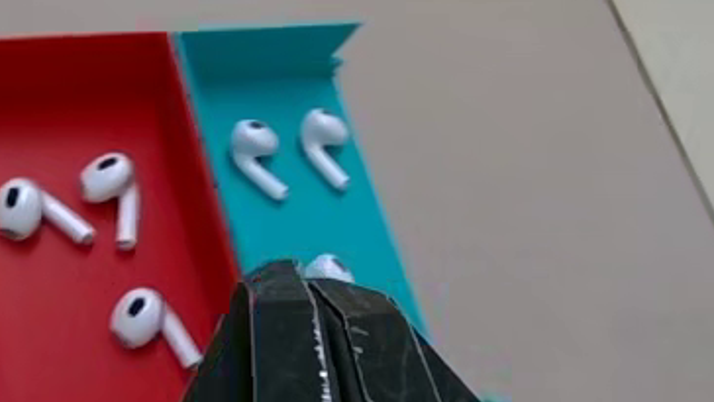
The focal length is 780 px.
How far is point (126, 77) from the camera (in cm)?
26.5
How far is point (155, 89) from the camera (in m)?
0.268
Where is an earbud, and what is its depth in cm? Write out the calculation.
Location: (140, 314)
Opposite edges: (139, 346), (175, 317)
Apparent span = √((175 − 139)² + (346 − 317)²) = 46 px
Actual span ≈ 1.5 cm
Distance = focal length × actual span / apparent span = 780 × 1.5 / 46 = 25.4 cm
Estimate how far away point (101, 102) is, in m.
0.267
